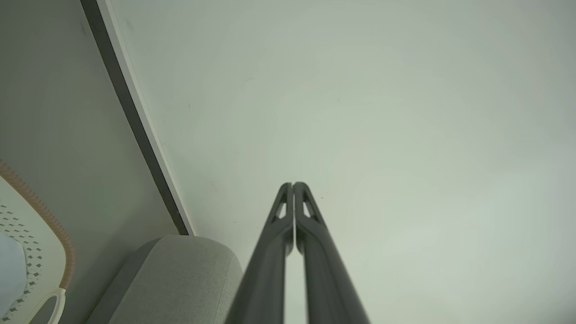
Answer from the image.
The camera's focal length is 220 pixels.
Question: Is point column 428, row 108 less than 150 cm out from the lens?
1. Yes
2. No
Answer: 1.

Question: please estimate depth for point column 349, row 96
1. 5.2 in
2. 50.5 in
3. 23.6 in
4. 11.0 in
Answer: 3.

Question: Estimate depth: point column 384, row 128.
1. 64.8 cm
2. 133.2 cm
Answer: 1.

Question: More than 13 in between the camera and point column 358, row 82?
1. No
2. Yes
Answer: 2.

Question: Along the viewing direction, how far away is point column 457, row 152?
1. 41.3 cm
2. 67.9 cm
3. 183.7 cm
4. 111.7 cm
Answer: 2.

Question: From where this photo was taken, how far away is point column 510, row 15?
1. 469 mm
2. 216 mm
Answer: 1.

